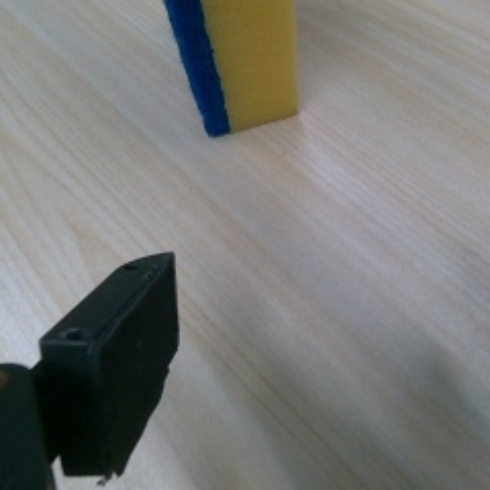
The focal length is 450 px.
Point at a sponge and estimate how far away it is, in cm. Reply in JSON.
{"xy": [235, 35], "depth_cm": 12.3}
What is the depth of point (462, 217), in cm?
14.1
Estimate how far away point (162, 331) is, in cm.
8.4
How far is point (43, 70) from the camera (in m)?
0.179
